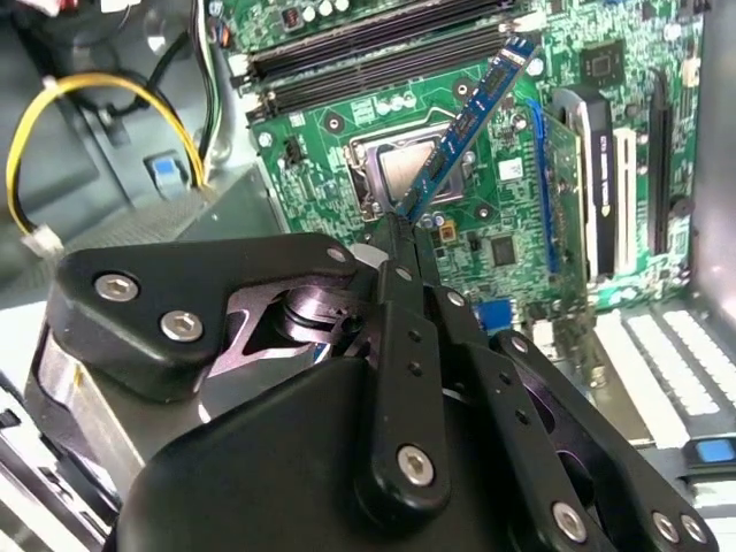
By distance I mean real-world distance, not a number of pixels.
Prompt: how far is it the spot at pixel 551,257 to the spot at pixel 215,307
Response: 248 mm

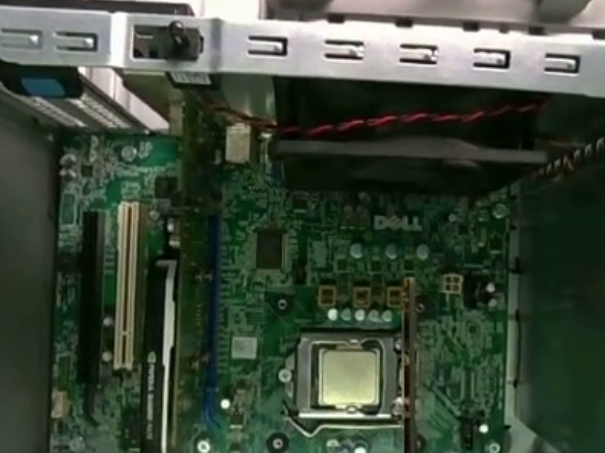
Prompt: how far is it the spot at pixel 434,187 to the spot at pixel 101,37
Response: 154 mm

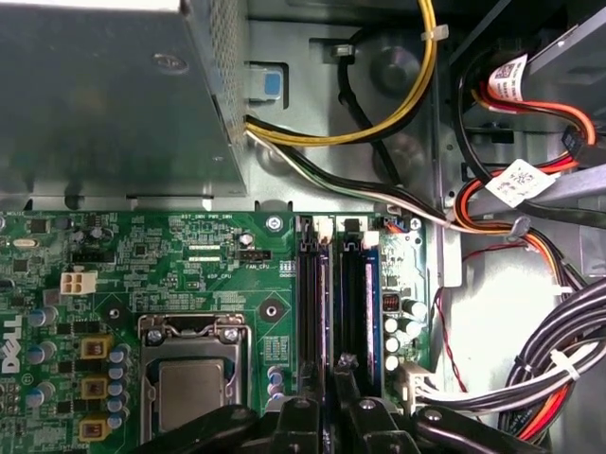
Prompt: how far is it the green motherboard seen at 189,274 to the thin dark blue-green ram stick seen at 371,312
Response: 89 mm

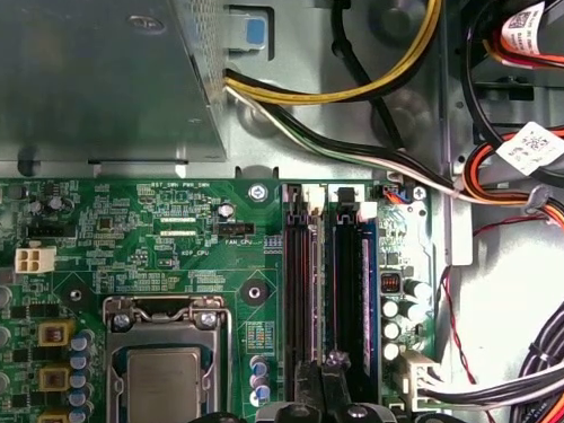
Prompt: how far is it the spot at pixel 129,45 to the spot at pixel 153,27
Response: 9 mm

